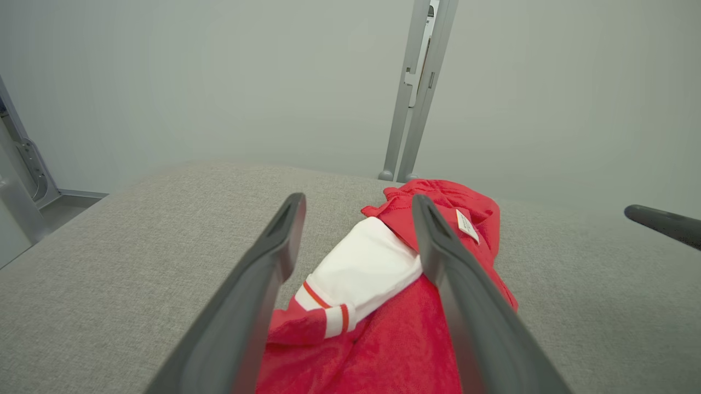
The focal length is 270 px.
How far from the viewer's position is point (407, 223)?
0.875 feet

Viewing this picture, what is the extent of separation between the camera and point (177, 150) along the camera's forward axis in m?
0.728

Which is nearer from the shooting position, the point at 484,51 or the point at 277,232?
the point at 277,232

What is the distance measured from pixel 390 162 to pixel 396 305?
55.5 cm

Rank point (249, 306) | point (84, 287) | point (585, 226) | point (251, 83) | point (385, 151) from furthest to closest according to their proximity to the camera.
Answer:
point (385, 151) > point (251, 83) > point (585, 226) > point (84, 287) > point (249, 306)

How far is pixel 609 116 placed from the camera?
606 mm

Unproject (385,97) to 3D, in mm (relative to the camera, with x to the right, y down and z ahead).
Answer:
(88, -216, 636)

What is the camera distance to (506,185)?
28.53 inches

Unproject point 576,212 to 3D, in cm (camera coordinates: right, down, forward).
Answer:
(37.0, 4.0, 42.2)

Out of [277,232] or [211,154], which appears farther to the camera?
[211,154]

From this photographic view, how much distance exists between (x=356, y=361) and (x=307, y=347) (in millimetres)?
42

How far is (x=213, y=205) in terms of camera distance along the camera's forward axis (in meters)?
0.333

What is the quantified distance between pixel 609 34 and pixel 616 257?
0.501 m

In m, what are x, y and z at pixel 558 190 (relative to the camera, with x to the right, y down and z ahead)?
(0.573, 0.008, 0.717)

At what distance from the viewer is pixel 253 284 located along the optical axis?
0.068 meters

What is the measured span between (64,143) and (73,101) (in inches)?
5.64

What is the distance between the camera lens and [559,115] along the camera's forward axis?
619 millimetres

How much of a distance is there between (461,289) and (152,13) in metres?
0.783

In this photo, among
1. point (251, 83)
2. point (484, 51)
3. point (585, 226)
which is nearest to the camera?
point (585, 226)

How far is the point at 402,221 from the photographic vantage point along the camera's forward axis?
27.0 cm

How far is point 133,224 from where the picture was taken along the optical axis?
0.297m

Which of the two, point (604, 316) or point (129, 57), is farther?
point (129, 57)

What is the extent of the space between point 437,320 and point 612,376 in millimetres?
149
